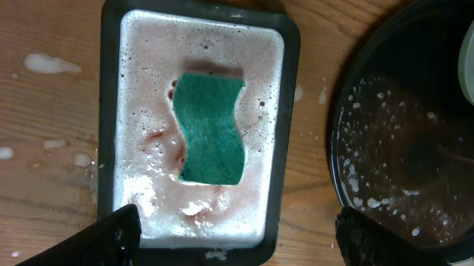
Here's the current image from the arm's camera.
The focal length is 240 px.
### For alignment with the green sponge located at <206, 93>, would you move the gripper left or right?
left

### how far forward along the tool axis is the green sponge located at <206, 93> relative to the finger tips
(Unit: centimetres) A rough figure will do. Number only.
17

